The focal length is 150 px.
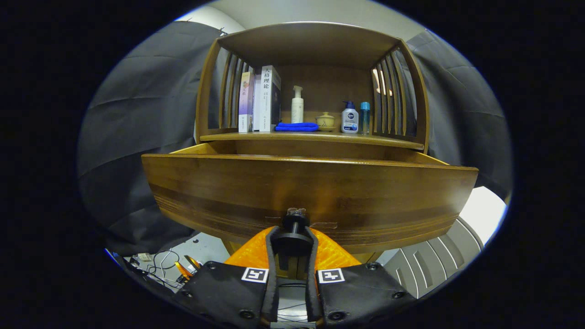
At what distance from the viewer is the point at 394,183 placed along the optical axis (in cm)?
13.1

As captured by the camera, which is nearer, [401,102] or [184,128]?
[401,102]

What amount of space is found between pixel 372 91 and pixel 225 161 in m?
0.66

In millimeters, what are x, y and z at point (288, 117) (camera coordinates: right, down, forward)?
(-32, -257, 592)

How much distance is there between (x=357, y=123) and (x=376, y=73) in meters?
0.29

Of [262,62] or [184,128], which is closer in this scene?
[262,62]

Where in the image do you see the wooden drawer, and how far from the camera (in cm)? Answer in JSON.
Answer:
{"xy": [311, 192], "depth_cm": 14.1}

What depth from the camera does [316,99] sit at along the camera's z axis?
558mm

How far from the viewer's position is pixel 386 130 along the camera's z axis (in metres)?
0.43

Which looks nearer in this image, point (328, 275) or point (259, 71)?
point (328, 275)

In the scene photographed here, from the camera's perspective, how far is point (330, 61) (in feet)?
1.49

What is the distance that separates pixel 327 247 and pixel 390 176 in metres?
0.10

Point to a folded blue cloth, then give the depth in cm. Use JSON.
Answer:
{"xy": [296, 126], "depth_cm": 45.1}

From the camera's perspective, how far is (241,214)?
158 millimetres

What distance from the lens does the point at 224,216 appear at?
6.40 inches

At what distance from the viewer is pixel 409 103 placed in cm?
29.3

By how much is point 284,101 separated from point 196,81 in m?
0.77

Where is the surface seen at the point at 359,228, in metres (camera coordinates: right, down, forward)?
(0.073, 0.076, 0.150)

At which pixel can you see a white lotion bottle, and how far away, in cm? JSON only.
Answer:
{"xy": [349, 119], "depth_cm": 48.4}

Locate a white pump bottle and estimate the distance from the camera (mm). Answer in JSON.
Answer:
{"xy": [297, 104], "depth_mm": 480}

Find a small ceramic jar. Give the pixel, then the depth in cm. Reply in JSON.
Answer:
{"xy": [325, 121], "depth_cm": 49.5}

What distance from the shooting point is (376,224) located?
14.7cm

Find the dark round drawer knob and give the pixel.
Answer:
[293, 229]
